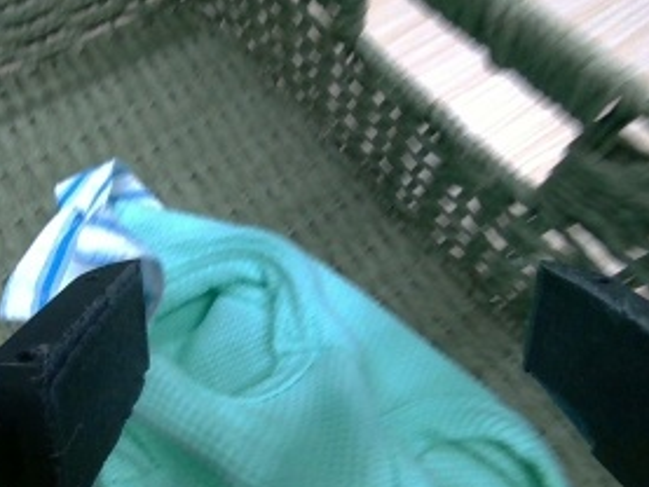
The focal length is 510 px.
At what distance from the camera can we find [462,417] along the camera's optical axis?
0.17m

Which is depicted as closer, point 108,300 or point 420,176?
point 108,300

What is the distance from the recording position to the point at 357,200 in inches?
9.04

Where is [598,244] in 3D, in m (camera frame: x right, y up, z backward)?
(0.075, 0.000, -0.145)

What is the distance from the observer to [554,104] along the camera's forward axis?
0.13 meters

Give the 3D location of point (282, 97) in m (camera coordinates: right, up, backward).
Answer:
(-0.022, 0.073, -0.256)

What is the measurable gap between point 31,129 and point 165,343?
139 mm

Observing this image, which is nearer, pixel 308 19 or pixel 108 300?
pixel 108 300

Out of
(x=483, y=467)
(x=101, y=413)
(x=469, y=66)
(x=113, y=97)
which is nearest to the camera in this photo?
(x=101, y=413)

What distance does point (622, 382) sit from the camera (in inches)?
3.06

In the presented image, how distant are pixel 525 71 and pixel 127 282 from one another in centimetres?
10.4

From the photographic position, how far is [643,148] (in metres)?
0.12

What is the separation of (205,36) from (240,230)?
0.15m

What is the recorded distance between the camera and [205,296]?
0.605 ft

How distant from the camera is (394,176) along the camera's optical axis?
0.21 meters

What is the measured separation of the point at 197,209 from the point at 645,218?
6.49 inches

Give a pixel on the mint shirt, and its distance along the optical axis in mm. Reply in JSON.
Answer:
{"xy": [324, 387], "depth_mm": 159}

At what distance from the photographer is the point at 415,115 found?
17.9 centimetres
